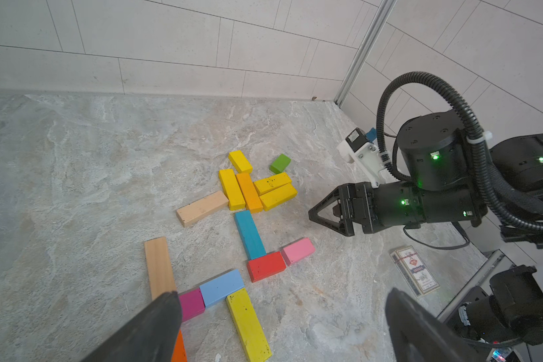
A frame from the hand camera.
The estimated depth of the plain wood block seen at (x=199, y=209) from the camera is 15.2 in.
The separation between the fingertips and the pink block seen at (x=300, y=249) measures 12.8 in.
Measured against the claw, the long yellow block seen at (x=225, y=175) lies left.
Relative to the jaws, the side-to-side position of the plain wood block seen at (x=199, y=209) is 5.8 in to the left.
The remaining forward travel before the fingers are even with the long yellow block seen at (x=225, y=175) is 13.6 in.
